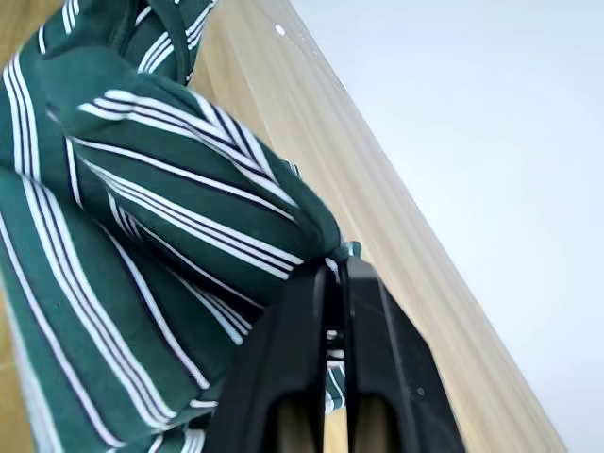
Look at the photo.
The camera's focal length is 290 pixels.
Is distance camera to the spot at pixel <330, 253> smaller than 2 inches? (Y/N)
N.
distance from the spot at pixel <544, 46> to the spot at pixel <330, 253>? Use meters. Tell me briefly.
The spot at pixel <544, 46> and the spot at pixel <330, 253> are 0.719 meters apart.
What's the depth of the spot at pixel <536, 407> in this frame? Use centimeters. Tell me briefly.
The spot at pixel <536, 407> has a depth from the camera of 59.0 centimeters.
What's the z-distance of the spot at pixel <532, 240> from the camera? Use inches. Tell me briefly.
Measured from the camera, the spot at pixel <532, 240> is 22.7 inches away.
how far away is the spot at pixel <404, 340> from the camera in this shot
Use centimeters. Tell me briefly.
Measured from the camera, the spot at pixel <404, 340> is 6.2 centimeters away.
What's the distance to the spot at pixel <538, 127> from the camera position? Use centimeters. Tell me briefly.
Looking through the camera, the spot at pixel <538, 127> is about 56.5 centimeters away.
